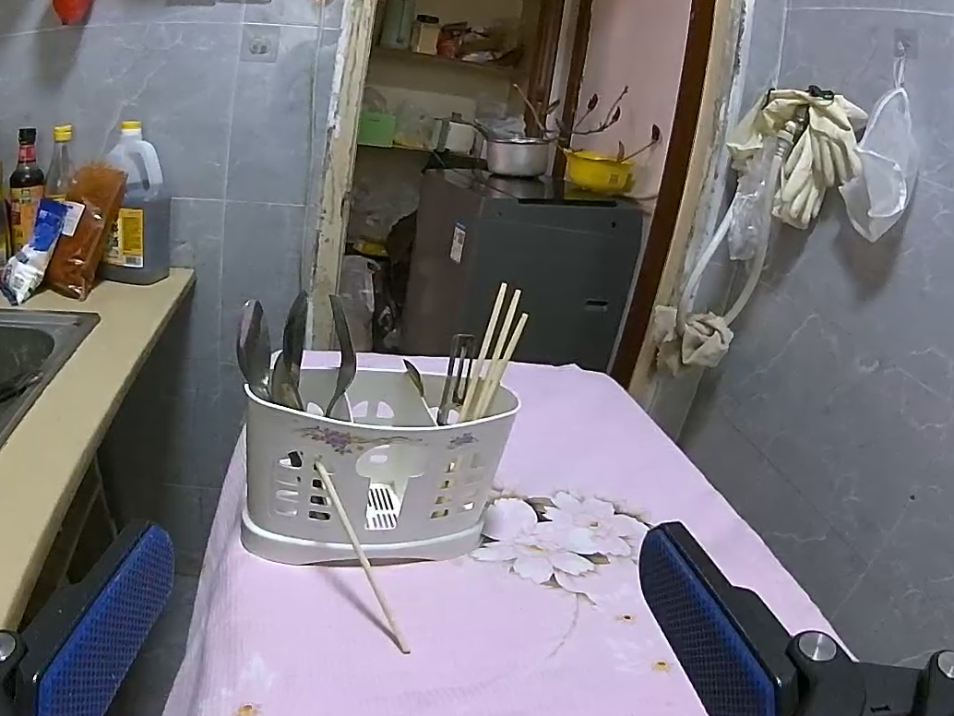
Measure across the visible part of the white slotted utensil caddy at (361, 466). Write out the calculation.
Physical size ~ 17.4 cm
Opposite edges: (247, 464), (496, 469)
Apparent size = sqrt((496 - 247)**2 + (469 - 464)**2) = 249 px
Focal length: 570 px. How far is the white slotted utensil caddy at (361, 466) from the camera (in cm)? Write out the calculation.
Depth = focal length * physical size / apparent size = 570 * 17.4 / 249 = 39.8 cm
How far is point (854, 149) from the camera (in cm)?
64.0
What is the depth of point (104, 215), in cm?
73.5
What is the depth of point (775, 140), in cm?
80.6
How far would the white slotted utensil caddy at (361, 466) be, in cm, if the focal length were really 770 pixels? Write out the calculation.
Depth = focal length * physical size / apparent size = 770 * 17.4 / 249 = 53.8 cm
